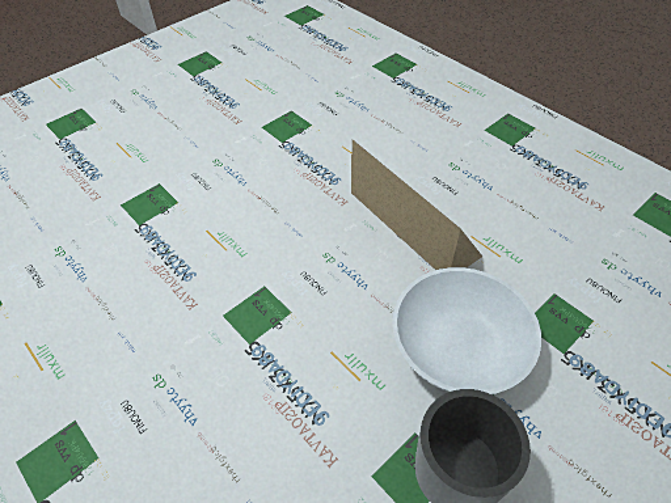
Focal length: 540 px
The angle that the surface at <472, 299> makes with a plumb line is 43°.
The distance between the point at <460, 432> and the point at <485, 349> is 0.06 m.
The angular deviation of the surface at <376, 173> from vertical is 0°.
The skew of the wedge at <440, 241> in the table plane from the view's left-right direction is 53°.
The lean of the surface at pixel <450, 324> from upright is 90°.
